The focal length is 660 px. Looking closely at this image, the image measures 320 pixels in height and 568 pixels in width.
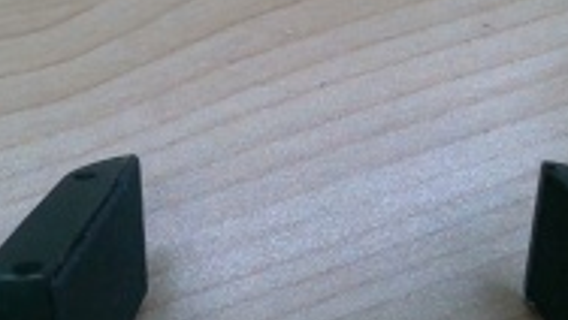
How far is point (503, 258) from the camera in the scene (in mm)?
111

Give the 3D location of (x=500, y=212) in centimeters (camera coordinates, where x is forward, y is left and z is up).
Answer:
(11.6, -3.8, -0.9)

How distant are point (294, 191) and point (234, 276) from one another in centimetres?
1.9

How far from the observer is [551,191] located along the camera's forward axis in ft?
0.293

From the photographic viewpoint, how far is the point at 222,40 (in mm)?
133

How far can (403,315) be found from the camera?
10.5 cm

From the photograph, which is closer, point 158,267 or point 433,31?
point 158,267

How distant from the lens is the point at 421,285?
10.8 centimetres

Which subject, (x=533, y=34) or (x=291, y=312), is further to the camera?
(x=533, y=34)

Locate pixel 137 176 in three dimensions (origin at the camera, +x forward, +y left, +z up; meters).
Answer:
(0.088, 0.020, -0.002)

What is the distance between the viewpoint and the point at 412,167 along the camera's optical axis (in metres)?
0.120

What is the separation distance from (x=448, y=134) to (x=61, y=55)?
0.077 meters

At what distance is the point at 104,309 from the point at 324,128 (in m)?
0.061

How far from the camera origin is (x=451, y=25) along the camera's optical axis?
5.42 inches

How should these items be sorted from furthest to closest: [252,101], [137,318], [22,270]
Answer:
[252,101] > [137,318] > [22,270]

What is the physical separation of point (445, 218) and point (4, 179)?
0.255 feet

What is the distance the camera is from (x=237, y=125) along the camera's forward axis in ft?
0.402

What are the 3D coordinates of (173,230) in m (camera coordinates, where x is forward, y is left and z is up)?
(0.111, 0.019, -0.012)

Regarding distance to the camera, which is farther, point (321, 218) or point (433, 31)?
point (433, 31)

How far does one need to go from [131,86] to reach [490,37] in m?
0.074

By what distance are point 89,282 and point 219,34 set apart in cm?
7.5

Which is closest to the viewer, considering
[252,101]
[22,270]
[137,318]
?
[22,270]

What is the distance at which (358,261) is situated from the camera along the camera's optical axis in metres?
0.110
